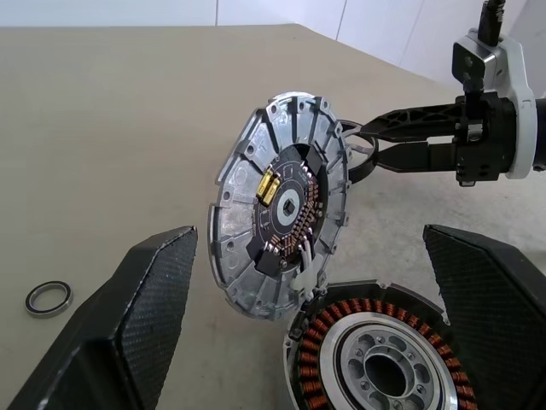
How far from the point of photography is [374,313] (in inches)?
5.81

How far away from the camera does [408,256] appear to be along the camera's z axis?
0.219 meters

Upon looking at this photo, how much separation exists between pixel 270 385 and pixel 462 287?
94 mm

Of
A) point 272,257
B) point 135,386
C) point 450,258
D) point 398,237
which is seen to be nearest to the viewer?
point 135,386

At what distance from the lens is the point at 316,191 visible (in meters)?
0.141

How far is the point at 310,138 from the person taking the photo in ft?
0.407

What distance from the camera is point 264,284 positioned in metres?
0.117

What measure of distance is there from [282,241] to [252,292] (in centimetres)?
2.5

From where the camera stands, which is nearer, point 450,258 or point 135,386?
point 135,386

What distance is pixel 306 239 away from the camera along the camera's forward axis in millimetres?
139

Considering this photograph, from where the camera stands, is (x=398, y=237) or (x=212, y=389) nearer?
(x=212, y=389)

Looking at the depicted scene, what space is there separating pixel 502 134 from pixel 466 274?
177 mm

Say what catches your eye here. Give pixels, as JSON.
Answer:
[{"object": "small dark ring", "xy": [47, 296]}]

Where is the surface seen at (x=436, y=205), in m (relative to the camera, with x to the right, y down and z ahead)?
(0.130, -0.002, 0.264)

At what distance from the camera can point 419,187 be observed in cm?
28.0

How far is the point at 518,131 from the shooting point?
0.205 m

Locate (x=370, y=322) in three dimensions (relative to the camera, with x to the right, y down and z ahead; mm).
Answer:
(43, 49, 144)

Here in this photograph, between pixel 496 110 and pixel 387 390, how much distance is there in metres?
0.184
